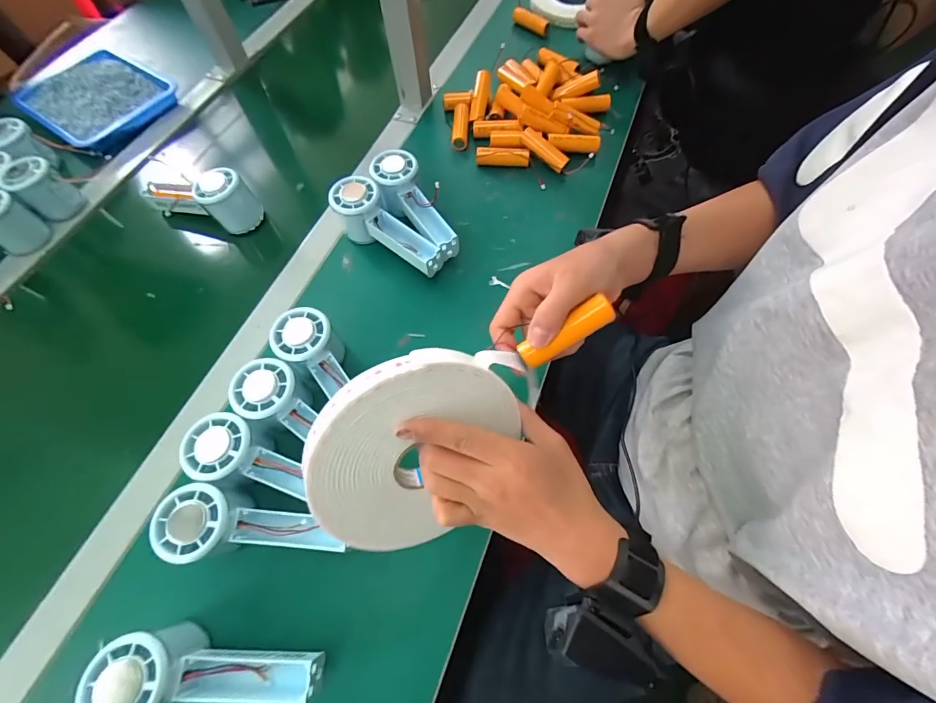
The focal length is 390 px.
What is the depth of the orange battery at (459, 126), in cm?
56.6
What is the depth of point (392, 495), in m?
0.268
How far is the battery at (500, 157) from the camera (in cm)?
53.7
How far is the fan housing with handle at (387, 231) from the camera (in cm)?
46.9
